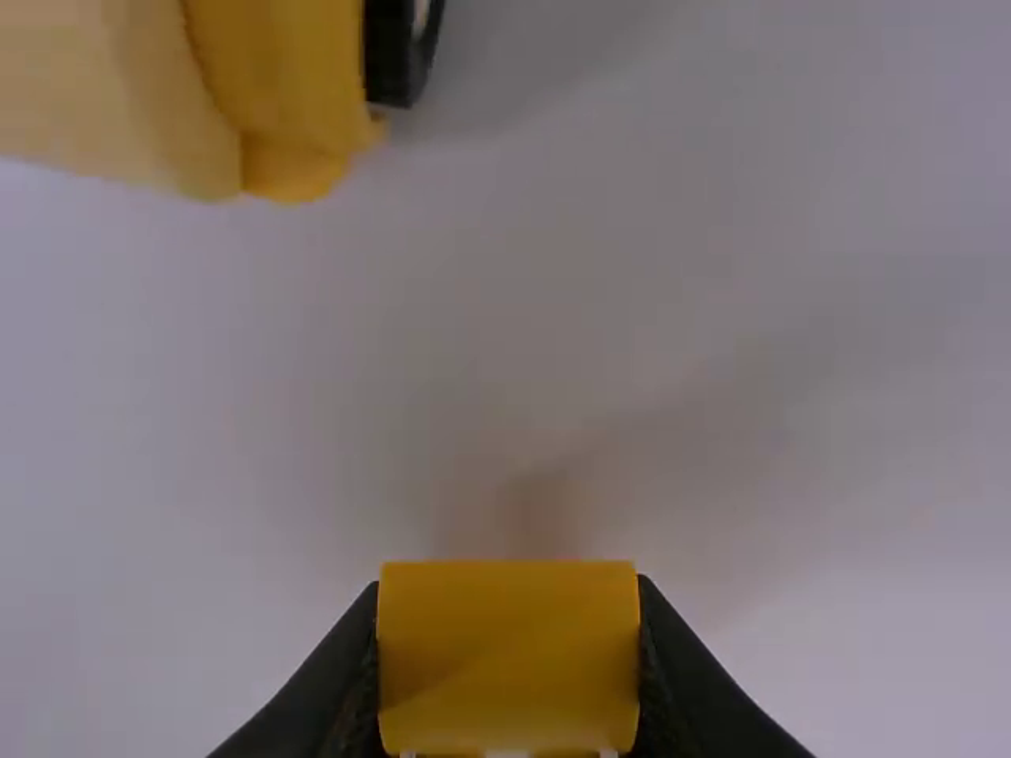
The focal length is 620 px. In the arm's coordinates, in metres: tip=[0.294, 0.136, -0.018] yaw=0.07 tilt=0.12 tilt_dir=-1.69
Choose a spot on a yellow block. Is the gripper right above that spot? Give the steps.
Yellow block: pixel (509, 648)
Spot straight below the gripper: (514, 518)
Offset right in the picture ≈ 0.000 m
Offset up in the picture ≈ 0.016 m (as if seen from straight overhead; perspective puts the point's pixel below the landing spot)
Picture right, in the arm's axes = (cos(yaw), sin(yaw)) = (cos(0.07), sin(0.07)) = (0.998, 0.070)
Picture up, in the arm's axes = (-sin(yaw), cos(yaw)) = (-0.070, 0.998)
Move = offset right × picture right + offset up × picture up = 0.000 × (0.998, 0.070) + 0.016 × (-0.070, 0.998) = (-0.001, 0.016) m
New position = tip + move = (0.294, 0.136) + (-0.001, 0.016) = (0.293, 0.152) m
Distance to move = √((-0.001)² + 0.016²) = 0.016 m
Lined up (within 0.02 m)? 0.016 < 0.02, so yes
